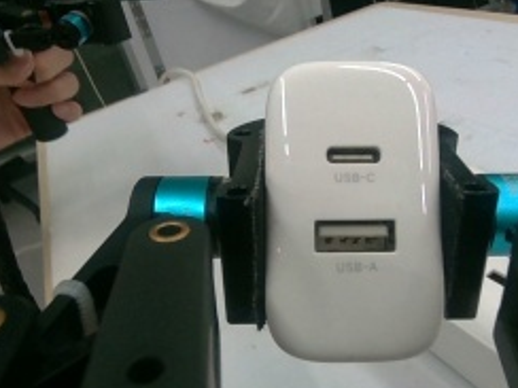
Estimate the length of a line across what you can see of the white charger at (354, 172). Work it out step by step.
Real size ≈ 6.0 cm
Edge pixels: (354, 62), (354, 359)
Apparent size = 359 - 62 = 297 px
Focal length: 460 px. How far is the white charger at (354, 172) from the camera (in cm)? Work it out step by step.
Depth = focal length × real size / apparent size = 460 × 6.0 / 297 = 9.3 cm
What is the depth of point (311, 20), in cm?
186.8
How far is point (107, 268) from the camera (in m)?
0.076
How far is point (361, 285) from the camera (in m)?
0.091
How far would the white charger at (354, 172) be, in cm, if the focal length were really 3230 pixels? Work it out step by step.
Depth = focal length × real size / apparent size = 3230 × 6.0 / 297 = 65.3 cm
